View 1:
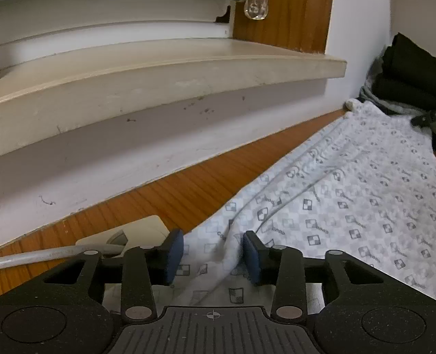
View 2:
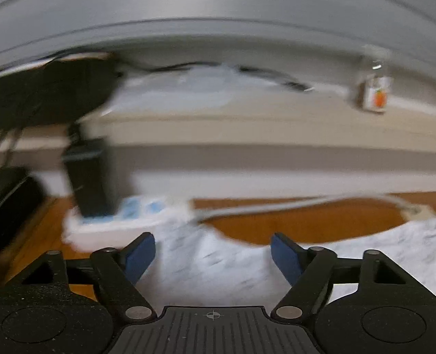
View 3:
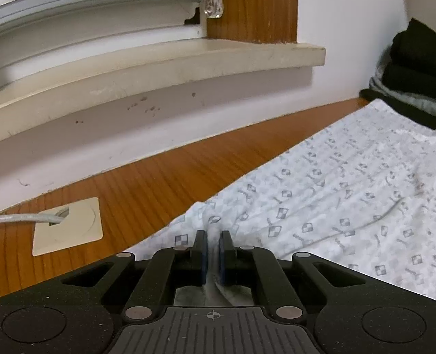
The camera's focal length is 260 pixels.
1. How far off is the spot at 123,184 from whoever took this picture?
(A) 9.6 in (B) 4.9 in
(A) 9.6 in
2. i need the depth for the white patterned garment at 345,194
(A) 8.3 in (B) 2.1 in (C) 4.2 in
(A) 8.3 in
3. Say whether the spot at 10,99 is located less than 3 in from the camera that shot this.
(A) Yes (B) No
(B) No
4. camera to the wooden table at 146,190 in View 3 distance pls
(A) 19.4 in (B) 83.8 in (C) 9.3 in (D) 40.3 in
(C) 9.3 in
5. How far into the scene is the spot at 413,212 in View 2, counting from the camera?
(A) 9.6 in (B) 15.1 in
(A) 9.6 in
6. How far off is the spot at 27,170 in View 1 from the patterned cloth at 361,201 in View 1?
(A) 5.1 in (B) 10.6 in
(B) 10.6 in
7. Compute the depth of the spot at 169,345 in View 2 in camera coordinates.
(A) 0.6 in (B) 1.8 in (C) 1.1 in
(B) 1.8 in
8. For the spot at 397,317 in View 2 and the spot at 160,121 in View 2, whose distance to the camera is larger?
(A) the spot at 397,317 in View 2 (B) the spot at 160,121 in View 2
(B) the spot at 160,121 in View 2
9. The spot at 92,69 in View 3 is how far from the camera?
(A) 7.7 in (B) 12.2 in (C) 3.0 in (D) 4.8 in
(A) 7.7 in
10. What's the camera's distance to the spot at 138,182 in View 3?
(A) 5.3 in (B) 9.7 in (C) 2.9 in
(B) 9.7 in
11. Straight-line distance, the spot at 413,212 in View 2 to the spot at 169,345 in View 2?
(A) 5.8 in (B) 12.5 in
(B) 12.5 in
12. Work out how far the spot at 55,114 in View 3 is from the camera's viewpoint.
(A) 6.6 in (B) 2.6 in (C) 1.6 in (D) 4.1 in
(A) 6.6 in
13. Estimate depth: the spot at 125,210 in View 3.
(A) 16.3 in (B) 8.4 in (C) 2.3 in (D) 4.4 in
(B) 8.4 in
